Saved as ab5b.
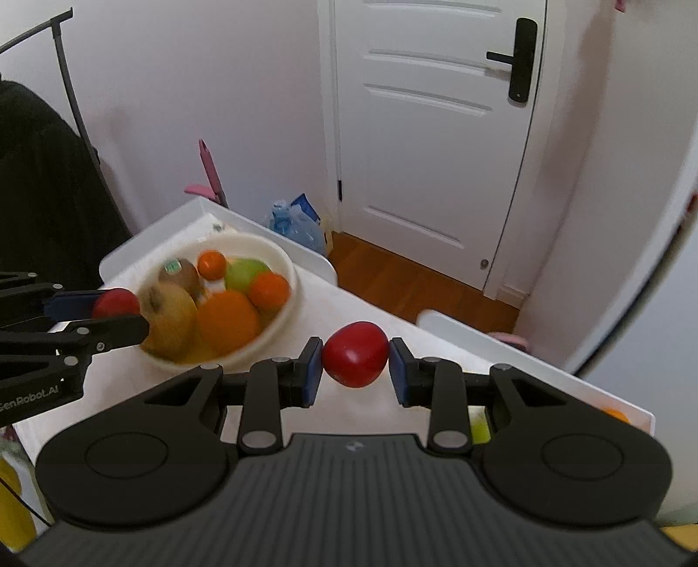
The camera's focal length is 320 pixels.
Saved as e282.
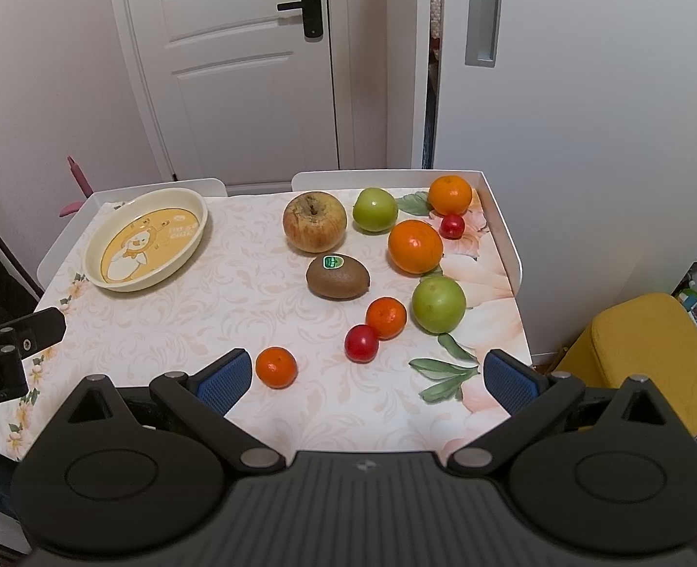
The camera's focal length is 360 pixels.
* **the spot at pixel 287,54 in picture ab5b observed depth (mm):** 966
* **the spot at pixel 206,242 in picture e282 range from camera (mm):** 455
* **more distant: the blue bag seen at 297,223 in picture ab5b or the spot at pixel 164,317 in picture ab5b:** blue bag seen at 297,223 in picture ab5b
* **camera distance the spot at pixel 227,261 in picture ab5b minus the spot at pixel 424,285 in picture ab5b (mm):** -1009
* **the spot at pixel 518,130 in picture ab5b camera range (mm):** 866
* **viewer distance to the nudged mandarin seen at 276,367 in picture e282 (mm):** 302
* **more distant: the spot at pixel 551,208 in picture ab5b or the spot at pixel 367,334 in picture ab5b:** spot at pixel 551,208 in picture ab5b
